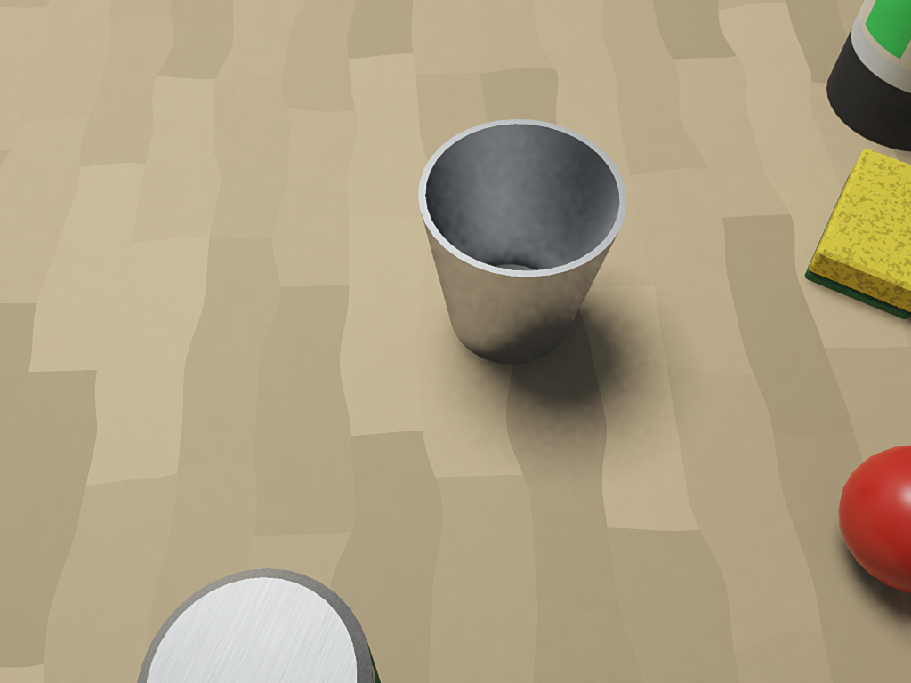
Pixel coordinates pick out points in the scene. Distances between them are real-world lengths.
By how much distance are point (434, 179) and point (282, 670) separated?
223 millimetres

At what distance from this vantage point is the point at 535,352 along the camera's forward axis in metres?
0.429

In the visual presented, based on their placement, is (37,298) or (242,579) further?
(37,298)

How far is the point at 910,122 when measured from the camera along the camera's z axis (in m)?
0.501

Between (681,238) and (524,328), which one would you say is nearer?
(524,328)

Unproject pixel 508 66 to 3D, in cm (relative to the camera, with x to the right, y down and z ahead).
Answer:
(3.4, -17.4, 55.6)

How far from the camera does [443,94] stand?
54.2 centimetres

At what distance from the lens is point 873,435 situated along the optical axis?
1.374 feet

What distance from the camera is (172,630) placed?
0.250 meters

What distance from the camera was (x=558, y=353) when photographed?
44.2cm

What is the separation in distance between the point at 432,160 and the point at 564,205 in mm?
74

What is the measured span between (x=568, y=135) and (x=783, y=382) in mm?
163

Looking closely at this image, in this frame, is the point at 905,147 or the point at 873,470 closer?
the point at 873,470

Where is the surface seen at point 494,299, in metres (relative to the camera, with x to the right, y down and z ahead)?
(0.017, -0.018, 0.376)

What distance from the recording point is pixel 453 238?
1.410 ft

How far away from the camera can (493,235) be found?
1.474 feet

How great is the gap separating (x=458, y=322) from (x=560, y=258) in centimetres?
6.6

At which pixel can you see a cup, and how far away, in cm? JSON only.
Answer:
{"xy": [519, 224], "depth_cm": 44.5}
